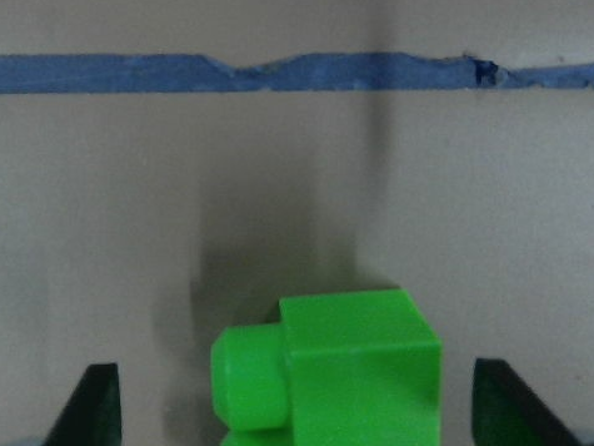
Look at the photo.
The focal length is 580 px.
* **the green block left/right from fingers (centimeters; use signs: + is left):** -0.8
